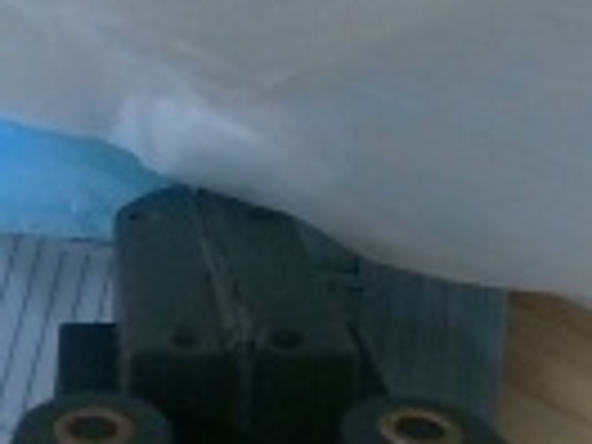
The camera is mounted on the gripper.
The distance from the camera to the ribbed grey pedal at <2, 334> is 4.2 inches.
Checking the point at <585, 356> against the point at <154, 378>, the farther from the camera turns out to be the point at <585, 356>.
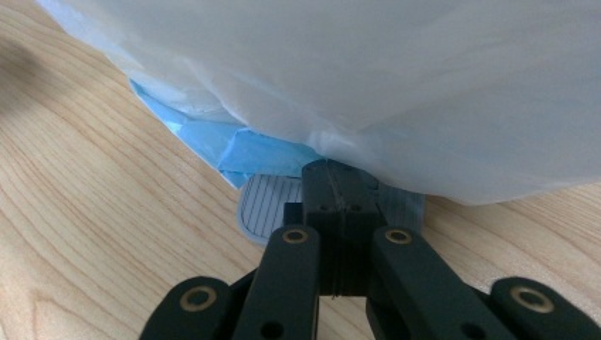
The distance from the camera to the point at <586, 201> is 4.6 inches.
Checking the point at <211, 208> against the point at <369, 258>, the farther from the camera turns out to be the point at <211, 208>.
